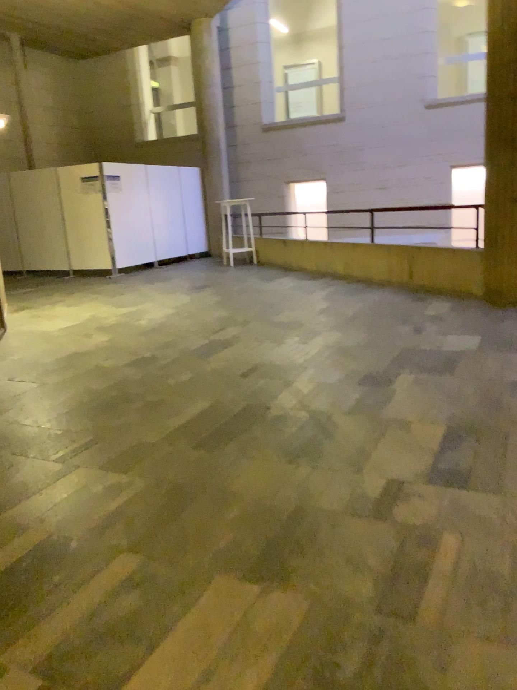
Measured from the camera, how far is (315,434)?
8.81 feet

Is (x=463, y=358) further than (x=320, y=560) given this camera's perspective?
Yes

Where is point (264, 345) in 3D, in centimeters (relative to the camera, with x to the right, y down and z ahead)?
(5, 6, 433)

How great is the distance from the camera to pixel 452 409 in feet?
9.33

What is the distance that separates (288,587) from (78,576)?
2.11ft

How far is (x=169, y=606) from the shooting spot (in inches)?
61.9

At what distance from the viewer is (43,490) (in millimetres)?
2299

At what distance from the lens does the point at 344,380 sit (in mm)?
3416

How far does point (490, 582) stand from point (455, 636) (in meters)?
0.26

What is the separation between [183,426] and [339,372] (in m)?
1.14

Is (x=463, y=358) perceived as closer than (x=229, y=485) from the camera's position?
No

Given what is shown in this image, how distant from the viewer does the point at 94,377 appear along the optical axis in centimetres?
386

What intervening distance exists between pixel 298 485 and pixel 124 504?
0.67m

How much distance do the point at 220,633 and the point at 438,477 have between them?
109 centimetres

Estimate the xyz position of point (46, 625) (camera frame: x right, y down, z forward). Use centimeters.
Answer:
(-57, 77, 154)

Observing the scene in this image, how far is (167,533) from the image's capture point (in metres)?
1.93

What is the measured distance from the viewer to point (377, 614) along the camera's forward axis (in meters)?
1.49

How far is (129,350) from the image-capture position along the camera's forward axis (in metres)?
4.48

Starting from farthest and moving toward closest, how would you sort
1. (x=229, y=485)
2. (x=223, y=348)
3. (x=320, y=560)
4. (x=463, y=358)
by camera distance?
1. (x=223, y=348)
2. (x=463, y=358)
3. (x=229, y=485)
4. (x=320, y=560)

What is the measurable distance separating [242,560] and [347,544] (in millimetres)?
334

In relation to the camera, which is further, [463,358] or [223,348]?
[223,348]

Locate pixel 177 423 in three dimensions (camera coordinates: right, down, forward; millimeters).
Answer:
(-409, 441, 2941)

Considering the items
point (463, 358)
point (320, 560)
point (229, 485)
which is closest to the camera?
point (320, 560)
